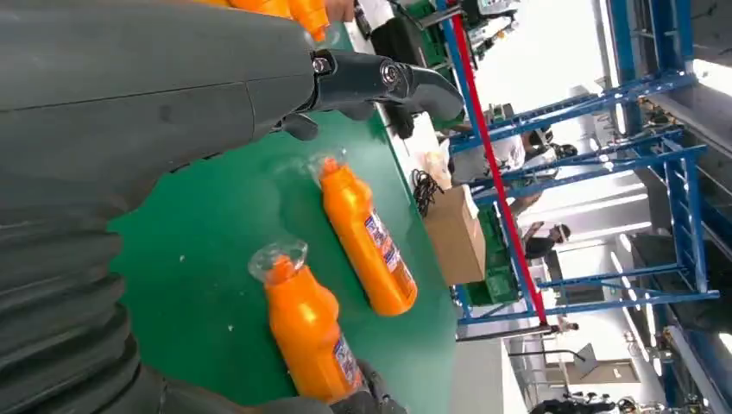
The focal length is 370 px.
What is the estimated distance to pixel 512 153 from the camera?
2.625 meters

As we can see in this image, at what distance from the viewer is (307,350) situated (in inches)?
14.11

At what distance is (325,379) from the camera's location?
365 millimetres
